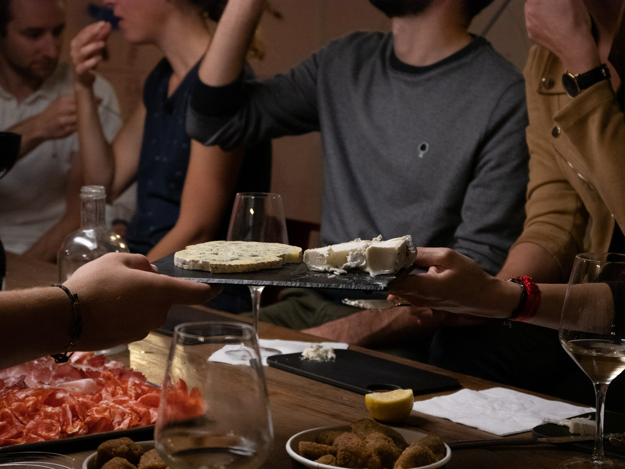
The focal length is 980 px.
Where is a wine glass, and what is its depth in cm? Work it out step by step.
Pixel: (260, 230)
Opposite edges: (258, 192), (263, 356)
Span in the image = sqrt((263 - 258)**2 + (356 - 192)**2) = 164 px
Actual span ~ 20.8 cm
Distance = focal length * actual span / span in the image = 980 * 20.8 / 164 = 124.3 cm
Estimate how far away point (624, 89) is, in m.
1.531
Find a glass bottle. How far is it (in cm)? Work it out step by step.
Pixel: (89, 234)
Opposite edges: (62, 281), (104, 188)
Span in the image = sqrt((104 - 62)**2 + (281 - 188)**2) = 102 px
Actual span ~ 14.5 cm
Distance = focal length * actual span / span in the image = 980 * 14.5 / 102 = 139.3 cm
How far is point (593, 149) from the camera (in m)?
1.450
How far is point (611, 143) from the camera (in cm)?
143.1
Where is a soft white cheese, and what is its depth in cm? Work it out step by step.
Pixel: (364, 256)
Opposite edges: (304, 259), (416, 252)
Span in the image = sqrt((416 - 304)**2 + (259 - 252)**2) = 112 px
Actual span ~ 12.3 cm
Distance = focal length * actual span / span in the image = 980 * 12.3 / 112 = 107.6 cm
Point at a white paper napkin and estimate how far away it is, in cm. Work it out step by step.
Pixel: (497, 409)
Opposite edges: (412, 406), (592, 411)
Span in the image = sqrt((592 - 412)**2 + (411 - 406)**2) = 180 px
Actual span ~ 20.2 cm
Distance = focal length * actual span / span in the image = 980 * 20.2 / 180 = 110.0 cm
